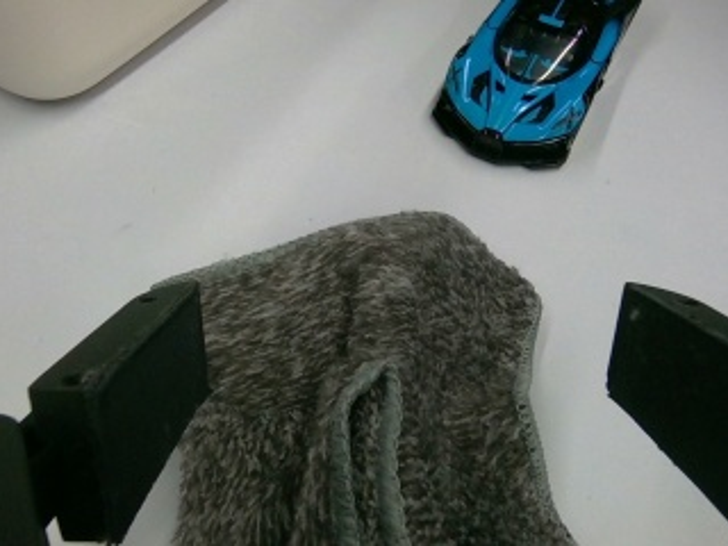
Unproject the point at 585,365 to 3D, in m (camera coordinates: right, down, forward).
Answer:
(0.082, 0.034, 0.183)

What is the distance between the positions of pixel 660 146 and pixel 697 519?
0.17 metres

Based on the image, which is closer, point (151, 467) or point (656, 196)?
point (151, 467)

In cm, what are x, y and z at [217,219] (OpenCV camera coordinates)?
(-6.5, -2.4, 21.7)

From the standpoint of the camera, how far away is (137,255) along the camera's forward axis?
0.21m

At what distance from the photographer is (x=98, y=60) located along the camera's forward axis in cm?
24.2

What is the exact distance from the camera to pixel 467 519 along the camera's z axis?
108mm

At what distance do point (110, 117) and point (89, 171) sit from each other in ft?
0.12

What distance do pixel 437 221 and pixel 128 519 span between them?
0.12 m

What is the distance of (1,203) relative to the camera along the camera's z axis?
0.22 metres

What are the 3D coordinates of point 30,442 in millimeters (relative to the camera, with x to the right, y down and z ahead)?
(-43, 22, 64)

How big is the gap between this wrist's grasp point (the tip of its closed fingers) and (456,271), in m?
0.05

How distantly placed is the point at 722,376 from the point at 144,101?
268 mm

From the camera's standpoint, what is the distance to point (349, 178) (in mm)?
228

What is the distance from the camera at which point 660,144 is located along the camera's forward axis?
0.778 feet

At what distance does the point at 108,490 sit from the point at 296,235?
0.15 meters

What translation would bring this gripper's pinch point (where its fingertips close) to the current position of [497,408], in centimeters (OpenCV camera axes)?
(3.0, 3.3, 3.3)

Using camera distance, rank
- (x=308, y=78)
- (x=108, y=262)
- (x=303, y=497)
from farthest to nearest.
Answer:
(x=308, y=78)
(x=108, y=262)
(x=303, y=497)

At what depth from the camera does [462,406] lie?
15.4 centimetres

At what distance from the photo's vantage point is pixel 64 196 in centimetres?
22.4

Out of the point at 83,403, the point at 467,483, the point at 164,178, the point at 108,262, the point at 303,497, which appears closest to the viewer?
the point at 83,403

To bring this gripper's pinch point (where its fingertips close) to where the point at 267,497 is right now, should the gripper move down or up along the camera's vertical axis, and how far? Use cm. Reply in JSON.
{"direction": "down", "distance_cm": 4.8}

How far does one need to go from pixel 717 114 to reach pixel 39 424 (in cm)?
30.3

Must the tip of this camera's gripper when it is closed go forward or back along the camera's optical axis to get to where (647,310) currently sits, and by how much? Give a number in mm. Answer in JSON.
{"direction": "back", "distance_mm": 31}

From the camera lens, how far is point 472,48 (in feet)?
0.78

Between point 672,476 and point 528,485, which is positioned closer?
point 528,485
